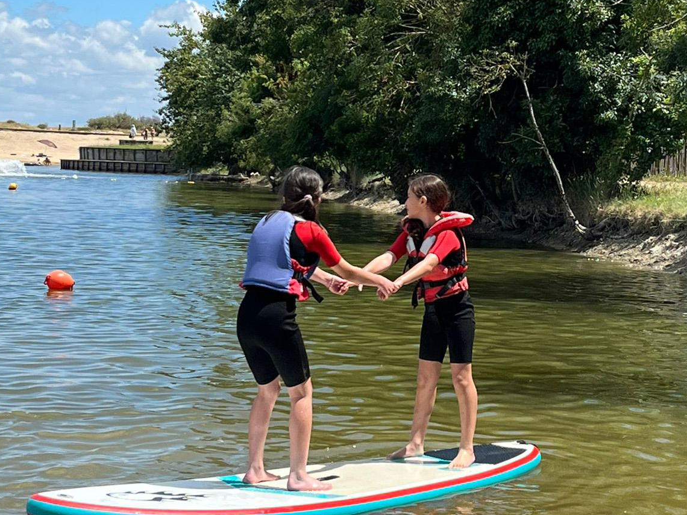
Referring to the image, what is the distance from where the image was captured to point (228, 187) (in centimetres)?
7087

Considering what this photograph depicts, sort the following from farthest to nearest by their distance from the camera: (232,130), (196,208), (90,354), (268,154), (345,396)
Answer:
(232,130) > (268,154) > (196,208) > (90,354) > (345,396)

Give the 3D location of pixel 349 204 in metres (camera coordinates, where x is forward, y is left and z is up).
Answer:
(51.29, -0.32, 2.64)

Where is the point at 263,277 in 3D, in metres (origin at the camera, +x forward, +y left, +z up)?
(6.73, 0.52, -0.13)

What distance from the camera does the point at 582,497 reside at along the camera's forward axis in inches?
282

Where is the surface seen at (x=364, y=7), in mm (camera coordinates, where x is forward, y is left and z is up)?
(36400, -737, 8828)

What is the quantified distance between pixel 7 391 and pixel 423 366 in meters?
4.49

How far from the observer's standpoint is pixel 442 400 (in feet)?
33.3

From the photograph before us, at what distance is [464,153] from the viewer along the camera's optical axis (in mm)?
31434

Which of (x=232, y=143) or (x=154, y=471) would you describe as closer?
(x=154, y=471)

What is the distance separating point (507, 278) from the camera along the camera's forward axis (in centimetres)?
2054

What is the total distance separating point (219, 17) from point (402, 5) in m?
42.3

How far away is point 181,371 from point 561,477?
4973mm

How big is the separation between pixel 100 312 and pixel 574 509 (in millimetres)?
9849

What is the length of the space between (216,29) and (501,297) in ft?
181

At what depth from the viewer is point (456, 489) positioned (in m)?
7.24

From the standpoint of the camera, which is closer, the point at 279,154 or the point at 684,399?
the point at 684,399

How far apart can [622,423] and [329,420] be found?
8.67ft

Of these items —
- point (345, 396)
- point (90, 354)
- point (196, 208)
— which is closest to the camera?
point (345, 396)

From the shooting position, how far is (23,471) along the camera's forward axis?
25.2ft

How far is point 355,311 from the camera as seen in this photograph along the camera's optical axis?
15.9m

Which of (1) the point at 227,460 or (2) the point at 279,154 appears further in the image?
(2) the point at 279,154

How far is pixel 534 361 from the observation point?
39.7 ft
